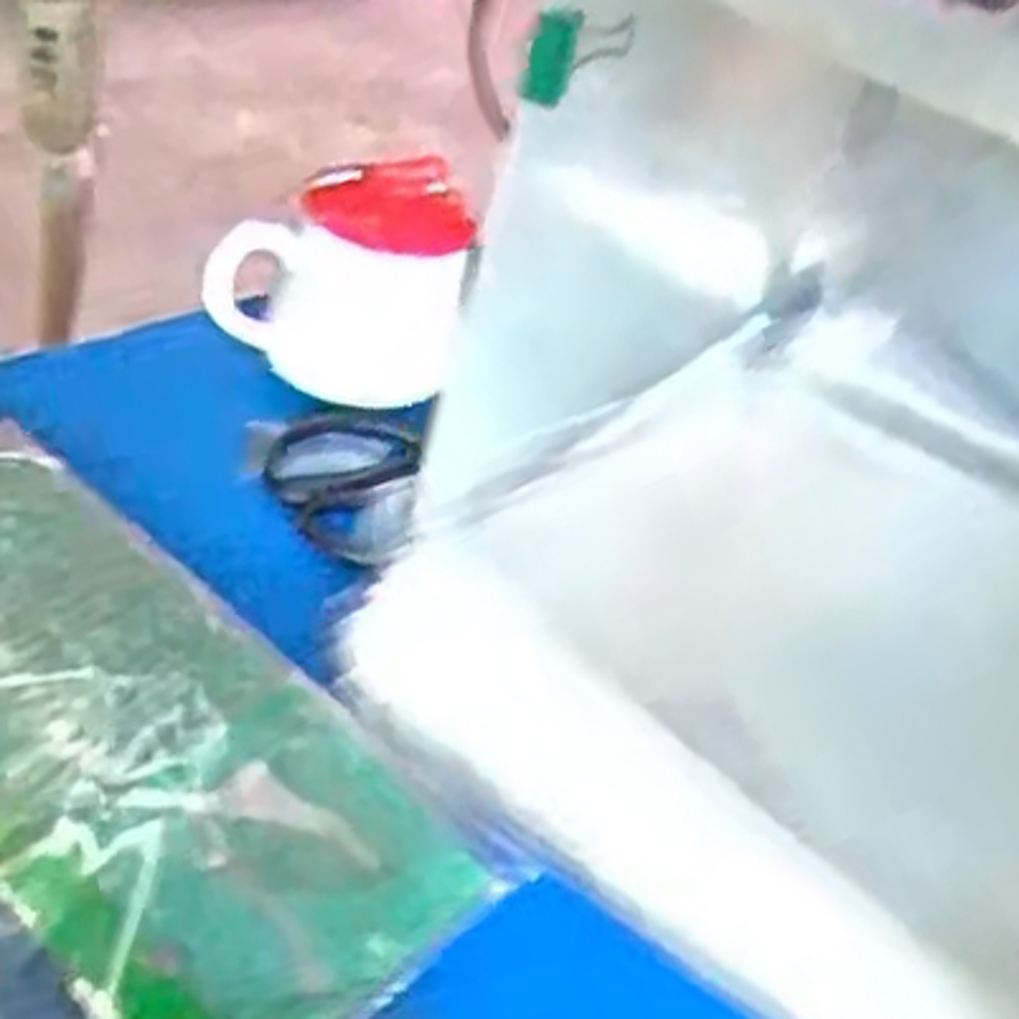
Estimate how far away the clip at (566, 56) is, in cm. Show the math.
Opposite edges: (526, 47), (632, 47)
True size ≈ 3.5 cm
Size in the image = 632 − 526 = 106 px
Focal length ≈ 1600 px
Depth = focal length × true size ÷ size in the image = 1600 × 3.5 ÷ 106 = 52.8 cm
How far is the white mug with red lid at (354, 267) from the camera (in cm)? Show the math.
Opposite edges: (201, 275), (468, 275)
True size ≈ 12.4 cm
Size in the image = 468 − 201 = 267 px
Depth = focal length × true size ÷ size in the image = 1600 × 12.4 ÷ 267 = 74.3 cm
